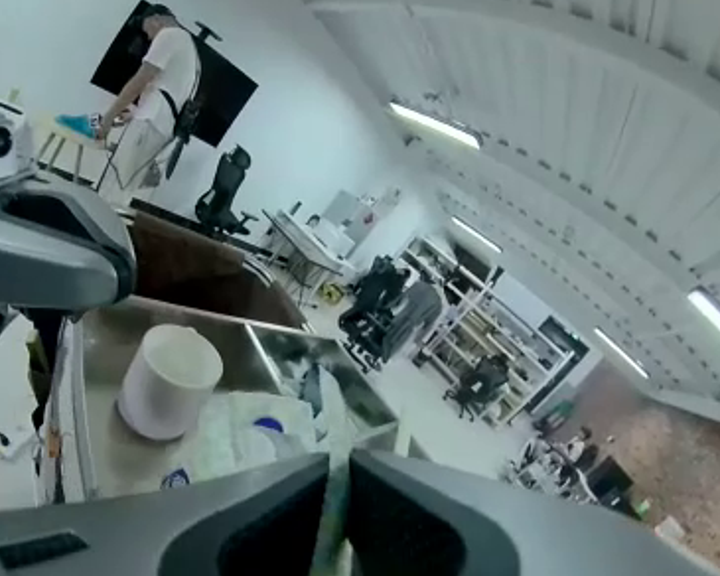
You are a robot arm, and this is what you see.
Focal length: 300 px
### Estimate how far from the lens the point at (316,133) is. I need it in metres. Just the number.
3.19

### Am I right that the point at (290,44) is closer to the camera than the point at (610,131), or not?
No

### How far off is the point at (360,312) from the point at (206,186), in metres? Just the number.
2.02

